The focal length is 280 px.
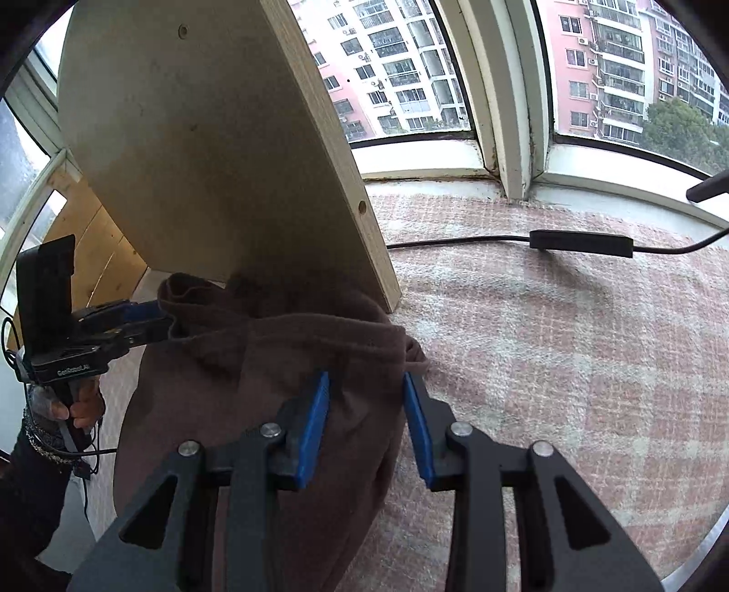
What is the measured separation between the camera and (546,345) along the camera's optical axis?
0.131 m

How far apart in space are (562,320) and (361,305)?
0.114 meters

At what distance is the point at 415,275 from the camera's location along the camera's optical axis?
18.6 cm

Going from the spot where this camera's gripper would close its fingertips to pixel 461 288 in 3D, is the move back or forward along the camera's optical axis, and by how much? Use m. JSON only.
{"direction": "forward", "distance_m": 0.039}

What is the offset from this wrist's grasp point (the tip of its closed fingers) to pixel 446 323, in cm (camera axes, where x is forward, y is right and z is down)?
(3.3, 4.7, -2.4)

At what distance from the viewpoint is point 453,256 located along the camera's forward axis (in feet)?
0.595

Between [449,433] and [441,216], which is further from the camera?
[441,216]

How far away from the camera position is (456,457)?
0.210ft

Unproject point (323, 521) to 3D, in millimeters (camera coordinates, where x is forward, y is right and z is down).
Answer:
(98, -19, 99)

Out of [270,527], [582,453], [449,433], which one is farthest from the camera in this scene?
[582,453]

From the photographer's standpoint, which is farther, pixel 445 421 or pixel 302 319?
pixel 302 319

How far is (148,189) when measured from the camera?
0.175 meters

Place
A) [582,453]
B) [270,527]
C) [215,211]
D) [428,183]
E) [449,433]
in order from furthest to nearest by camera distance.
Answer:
[428,183] → [215,211] → [582,453] → [449,433] → [270,527]

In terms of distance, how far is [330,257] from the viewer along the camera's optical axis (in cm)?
14.7

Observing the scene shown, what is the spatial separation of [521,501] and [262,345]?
0.431ft

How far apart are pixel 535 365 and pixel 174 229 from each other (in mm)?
299

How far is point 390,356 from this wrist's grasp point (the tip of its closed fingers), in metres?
0.020

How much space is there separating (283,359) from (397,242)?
0.395ft

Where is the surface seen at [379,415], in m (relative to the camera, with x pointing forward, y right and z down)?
(0.115, 0.006, 0.049)

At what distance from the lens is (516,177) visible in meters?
0.166

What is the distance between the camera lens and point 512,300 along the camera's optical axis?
0.150 metres

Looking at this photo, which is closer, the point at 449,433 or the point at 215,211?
the point at 449,433

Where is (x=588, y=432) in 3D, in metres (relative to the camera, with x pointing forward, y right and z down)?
(0.099, 0.115, 0.067)

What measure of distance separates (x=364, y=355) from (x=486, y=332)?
0.246ft

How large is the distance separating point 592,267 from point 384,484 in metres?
0.174

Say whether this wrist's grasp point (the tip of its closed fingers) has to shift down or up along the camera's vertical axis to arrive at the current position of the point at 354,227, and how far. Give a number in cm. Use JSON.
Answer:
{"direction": "up", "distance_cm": 7.1}

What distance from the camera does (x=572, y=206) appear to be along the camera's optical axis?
15.7cm
